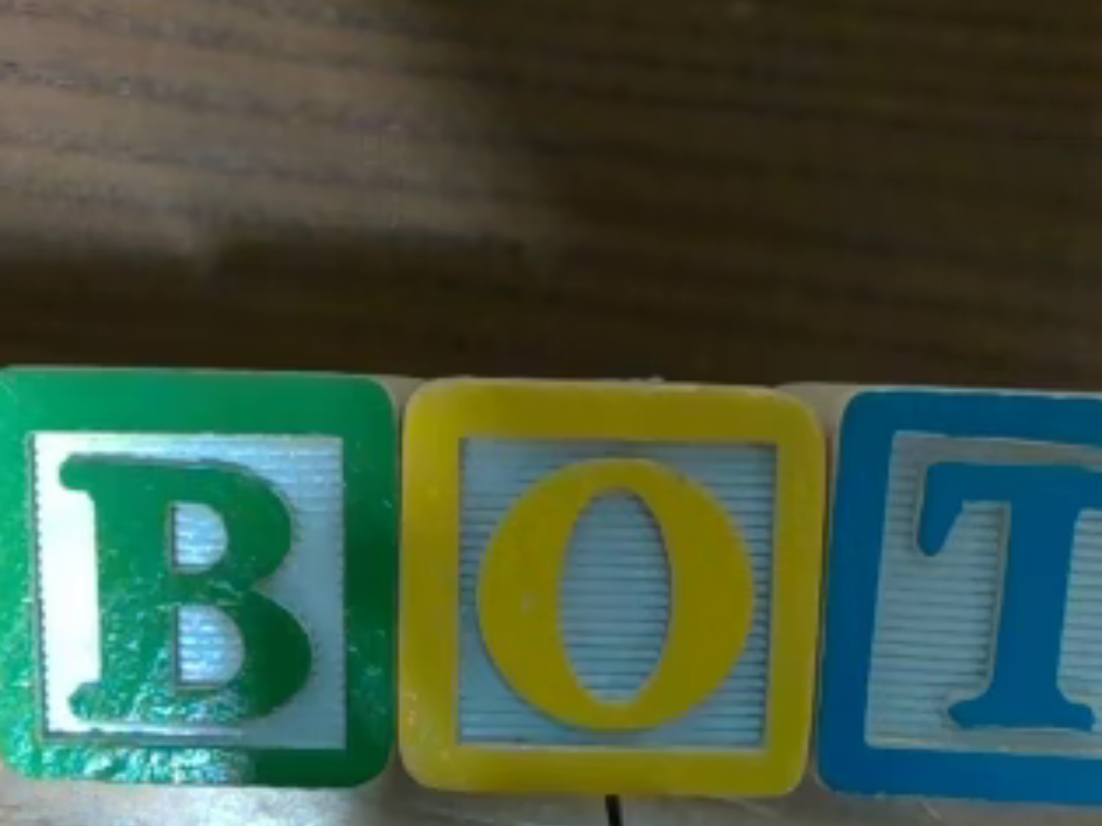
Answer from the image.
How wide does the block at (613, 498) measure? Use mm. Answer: ~29 millimetres
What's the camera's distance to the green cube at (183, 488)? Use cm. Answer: ~7.9 centimetres
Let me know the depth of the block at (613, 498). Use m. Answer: ~0.079 metres
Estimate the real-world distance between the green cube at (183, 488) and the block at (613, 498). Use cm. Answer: ~3.0 centimetres
